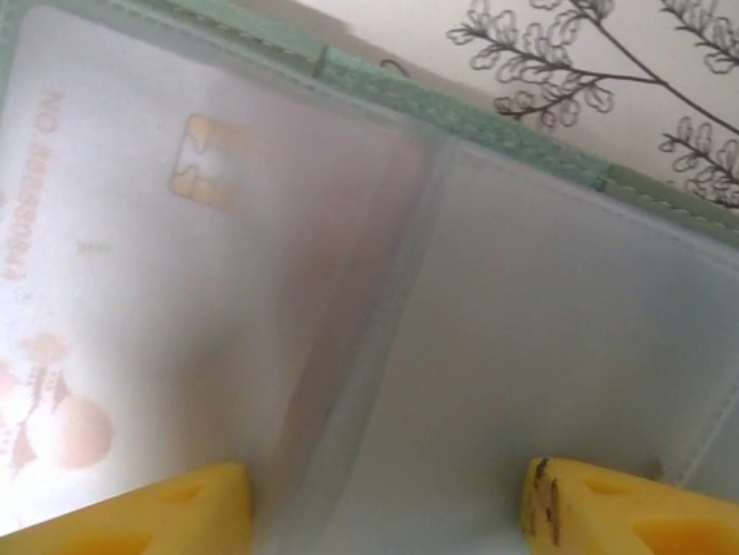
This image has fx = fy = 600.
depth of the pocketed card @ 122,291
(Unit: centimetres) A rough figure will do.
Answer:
9 centimeters
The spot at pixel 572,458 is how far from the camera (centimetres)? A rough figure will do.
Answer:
9 centimeters
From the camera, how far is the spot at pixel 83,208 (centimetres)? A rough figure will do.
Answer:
8 centimeters
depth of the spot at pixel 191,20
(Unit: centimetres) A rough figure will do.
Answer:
8 centimeters
